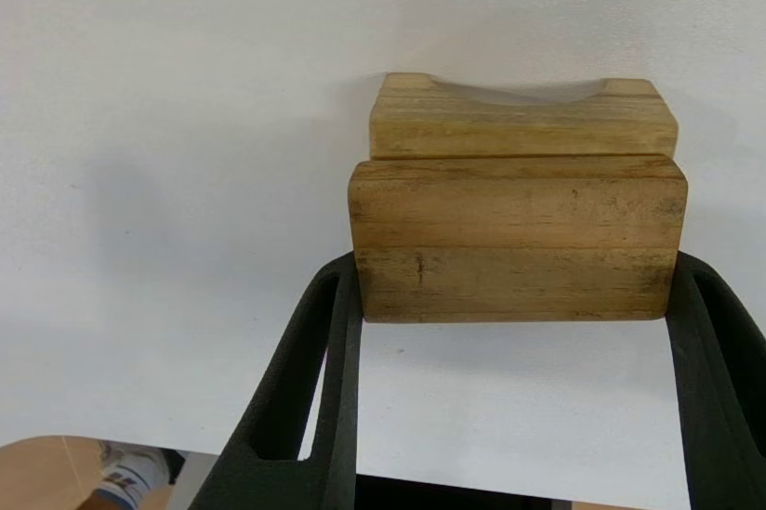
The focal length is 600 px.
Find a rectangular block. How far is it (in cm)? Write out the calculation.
Location: (519, 240)
Edges: (352, 241), (680, 237)
Size in pixels = sqrt((680 - 352)^2 + (241 - 237)^2) = 328 px
Actual size ≈ 6.8 cm
Depth = focal length * actual size / size in pixels = 600 * 6.8 / 328 = 12.4 cm
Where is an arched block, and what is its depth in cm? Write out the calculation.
Location: (521, 117)
Edges: (370, 116), (673, 116)
Size in pixels = 673 - 370 = 303 px
Actual size ≈ 6.3 cm
Depth = focal length * actual size / size in pixels = 600 * 6.3 / 303 = 12.5 cm
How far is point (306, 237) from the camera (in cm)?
15.5
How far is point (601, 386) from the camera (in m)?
0.182
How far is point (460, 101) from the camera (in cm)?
12.9
